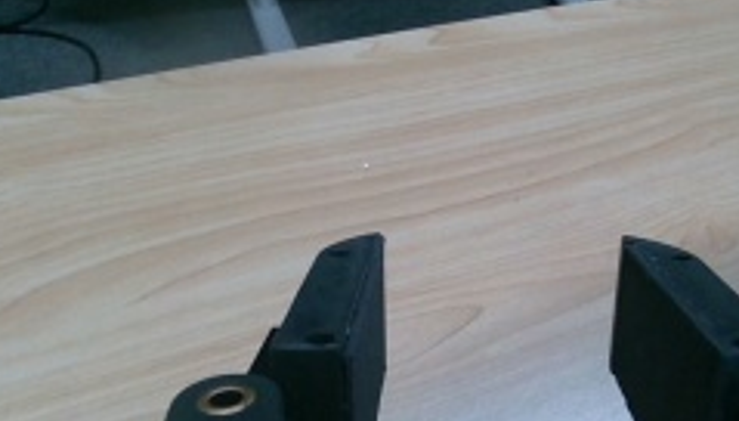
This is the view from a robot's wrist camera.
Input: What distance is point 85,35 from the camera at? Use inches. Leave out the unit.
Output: 60
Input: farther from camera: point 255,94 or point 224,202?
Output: point 255,94
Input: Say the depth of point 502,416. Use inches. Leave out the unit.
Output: 8
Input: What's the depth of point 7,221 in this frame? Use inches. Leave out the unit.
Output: 10
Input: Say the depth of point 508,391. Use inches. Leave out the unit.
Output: 8
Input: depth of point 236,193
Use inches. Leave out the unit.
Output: 11
